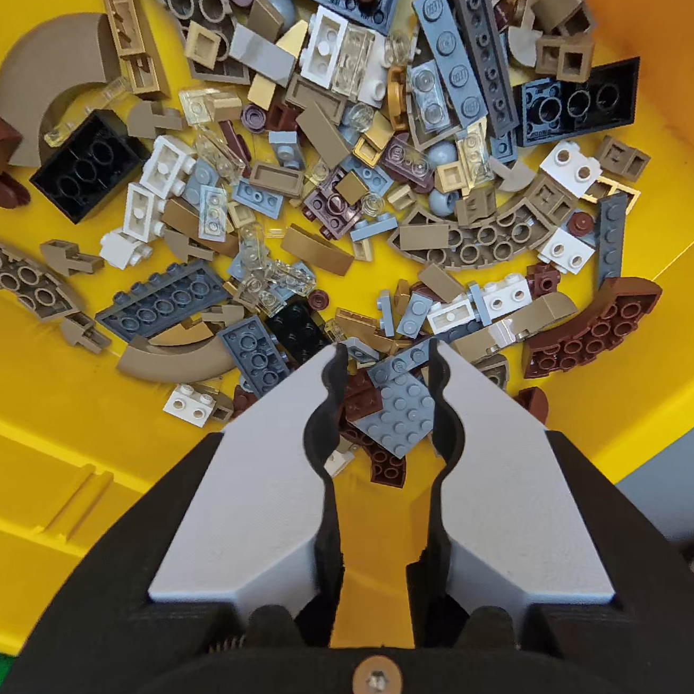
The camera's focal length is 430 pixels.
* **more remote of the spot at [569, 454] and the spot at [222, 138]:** the spot at [222, 138]
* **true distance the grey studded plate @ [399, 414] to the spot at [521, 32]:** 128 millimetres
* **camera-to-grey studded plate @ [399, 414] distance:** 175 millimetres
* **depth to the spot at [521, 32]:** 120 millimetres
